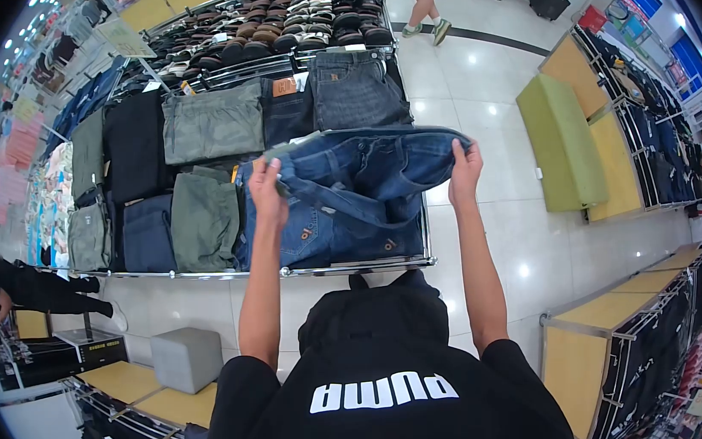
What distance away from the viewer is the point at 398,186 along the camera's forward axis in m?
0.502

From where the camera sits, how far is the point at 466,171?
0.438 meters

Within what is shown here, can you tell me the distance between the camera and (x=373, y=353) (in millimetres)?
363

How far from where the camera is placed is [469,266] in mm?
425

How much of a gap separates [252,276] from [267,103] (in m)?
0.596

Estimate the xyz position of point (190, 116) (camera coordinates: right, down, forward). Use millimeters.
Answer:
(-523, -341, 686)

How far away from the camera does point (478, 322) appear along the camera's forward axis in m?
0.394

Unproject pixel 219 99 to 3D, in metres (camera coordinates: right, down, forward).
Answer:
(-0.413, -0.377, 0.680)

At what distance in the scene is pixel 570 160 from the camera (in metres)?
1.206

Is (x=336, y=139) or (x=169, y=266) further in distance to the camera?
(x=169, y=266)

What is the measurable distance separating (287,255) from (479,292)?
0.480 meters

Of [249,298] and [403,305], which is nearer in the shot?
[249,298]

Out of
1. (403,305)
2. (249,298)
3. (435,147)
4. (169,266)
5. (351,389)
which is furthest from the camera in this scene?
(169,266)

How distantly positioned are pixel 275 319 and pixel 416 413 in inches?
11.19

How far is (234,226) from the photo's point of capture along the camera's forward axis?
2.316 ft

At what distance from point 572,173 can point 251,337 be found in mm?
1840

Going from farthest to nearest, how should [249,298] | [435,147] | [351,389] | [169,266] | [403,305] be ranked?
[169,266] → [403,305] → [435,147] → [249,298] → [351,389]

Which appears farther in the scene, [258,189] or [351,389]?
[258,189]

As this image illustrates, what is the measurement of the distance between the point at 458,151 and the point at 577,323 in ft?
4.539

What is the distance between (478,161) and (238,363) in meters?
0.534

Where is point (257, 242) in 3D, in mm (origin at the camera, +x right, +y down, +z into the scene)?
(-157, 38, 420)

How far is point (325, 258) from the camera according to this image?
0.682 metres

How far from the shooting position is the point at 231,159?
0.790 m
